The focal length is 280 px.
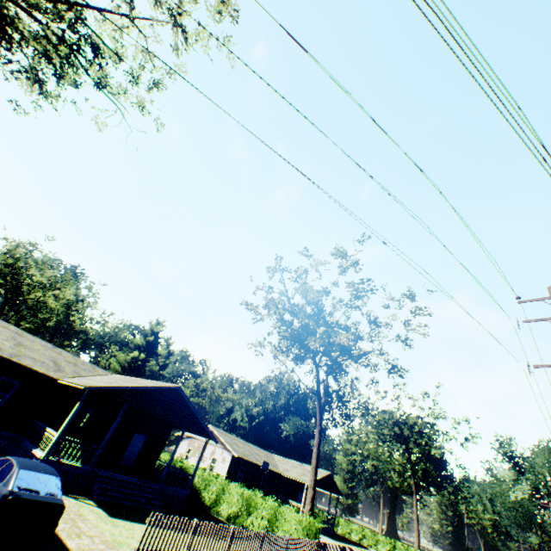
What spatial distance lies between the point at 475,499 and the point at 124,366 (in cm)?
10143

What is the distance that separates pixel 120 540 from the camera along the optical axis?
35.1 ft

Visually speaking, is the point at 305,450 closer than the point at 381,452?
Yes

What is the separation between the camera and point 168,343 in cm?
7031

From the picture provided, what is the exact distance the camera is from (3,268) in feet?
150

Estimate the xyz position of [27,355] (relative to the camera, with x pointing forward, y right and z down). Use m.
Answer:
(17.84, -16.03, 5.21)

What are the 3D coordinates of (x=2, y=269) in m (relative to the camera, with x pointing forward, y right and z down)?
(45.16, -44.80, -1.06)

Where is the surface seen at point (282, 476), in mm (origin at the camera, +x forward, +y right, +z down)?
(40094, 1065, 29256)

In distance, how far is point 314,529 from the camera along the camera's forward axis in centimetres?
1802

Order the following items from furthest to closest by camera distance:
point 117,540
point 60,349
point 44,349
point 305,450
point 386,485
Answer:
1. point 386,485
2. point 305,450
3. point 60,349
4. point 44,349
5. point 117,540

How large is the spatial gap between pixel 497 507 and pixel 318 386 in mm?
92360

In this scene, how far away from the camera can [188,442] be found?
38438 mm

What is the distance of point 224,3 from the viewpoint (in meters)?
11.9

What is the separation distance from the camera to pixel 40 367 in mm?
17547

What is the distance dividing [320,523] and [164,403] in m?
13.2

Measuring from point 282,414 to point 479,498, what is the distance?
67.8 meters

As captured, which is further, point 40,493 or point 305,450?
point 305,450

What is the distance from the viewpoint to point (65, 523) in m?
10.3

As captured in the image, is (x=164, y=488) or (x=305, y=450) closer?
(x=164, y=488)

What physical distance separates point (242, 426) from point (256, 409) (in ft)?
17.9

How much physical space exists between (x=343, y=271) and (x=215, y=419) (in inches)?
2171

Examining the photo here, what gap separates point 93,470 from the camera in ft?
50.2

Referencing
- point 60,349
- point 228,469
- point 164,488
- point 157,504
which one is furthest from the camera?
point 228,469
